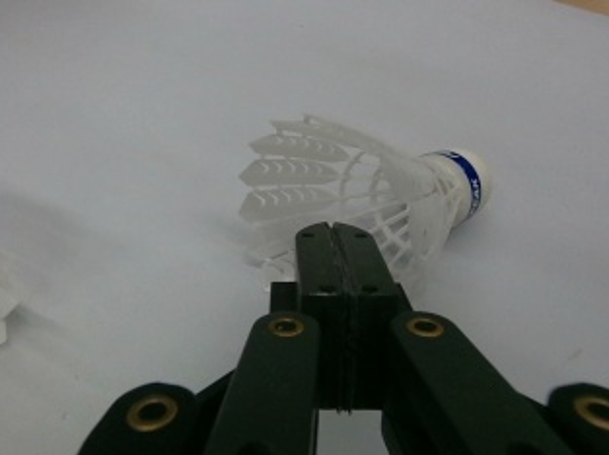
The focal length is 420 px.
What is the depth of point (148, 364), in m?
0.117
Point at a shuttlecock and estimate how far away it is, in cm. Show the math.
Position in the image: (325, 175)
Opposite edges: (246, 198), (487, 198)
Apparent span = 487 - 246 = 241 px
Physical span ≈ 7.6 cm
Distance from the camera = focal length · physical span / apparent span = 420 · 7.6 / 241 = 13.2 cm
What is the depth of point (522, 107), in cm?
19.1
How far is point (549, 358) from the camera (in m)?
0.125
